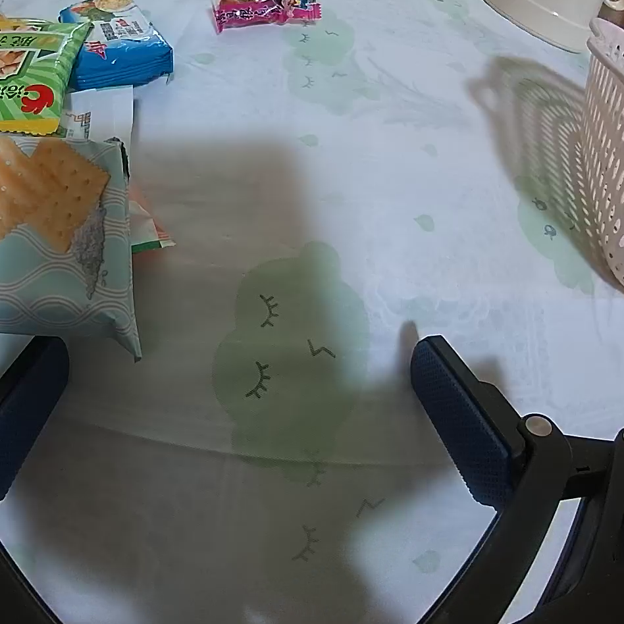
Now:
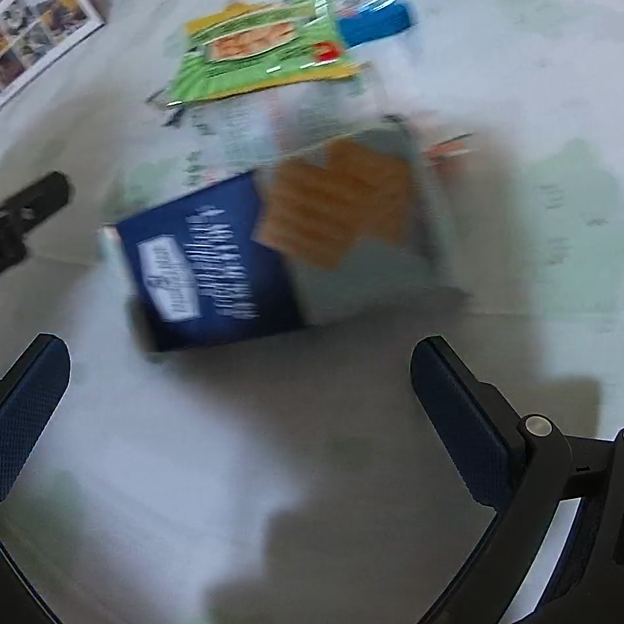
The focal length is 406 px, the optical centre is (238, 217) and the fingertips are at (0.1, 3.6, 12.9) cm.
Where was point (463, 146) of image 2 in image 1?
[174, 237]
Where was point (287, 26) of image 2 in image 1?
[19, 56]
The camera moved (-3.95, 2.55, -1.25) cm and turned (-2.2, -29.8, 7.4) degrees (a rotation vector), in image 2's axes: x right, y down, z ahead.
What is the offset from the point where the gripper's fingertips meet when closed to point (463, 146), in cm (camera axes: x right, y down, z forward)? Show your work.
Same point in image 1: (174, 237)
Lens distortion: too large to triangulate
Depth by eye ~ 14.1 cm
Right of the camera ~ 8.9 cm
Down from the camera ~ -2.8 cm
Offset = (right, down, depth) - fingertips = (8.9, -2.8, 14.1) - (0.1, 3.6, 12.9) = (8.8, -6.4, 1.2) cm
Would closing now pinch that exact spot? no
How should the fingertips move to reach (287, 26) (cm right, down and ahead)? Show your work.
Same point in image 1: (19, 56)
Lens distortion: too large to triangulate
Depth by eye ~ 18.0 cm
Right of the camera ~ 2.4 cm
Down from the camera ~ -9.3 cm
Offset = (right, down, depth) - fingertips = (2.4, -9.3, 18.0) - (0.1, 3.6, 12.9) = (2.3, -12.9, 5.1) cm
Would closing now pinch that exact spot? no
